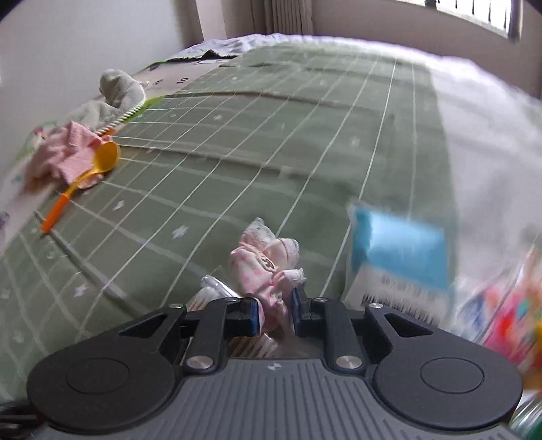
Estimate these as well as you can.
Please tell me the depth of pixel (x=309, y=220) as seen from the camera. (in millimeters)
199
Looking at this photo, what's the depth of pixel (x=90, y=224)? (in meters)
0.224
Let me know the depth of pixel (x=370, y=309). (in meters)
0.083
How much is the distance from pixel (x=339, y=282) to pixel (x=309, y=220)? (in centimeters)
5.7
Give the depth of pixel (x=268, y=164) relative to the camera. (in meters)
0.252
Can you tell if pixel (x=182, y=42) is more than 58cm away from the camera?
yes
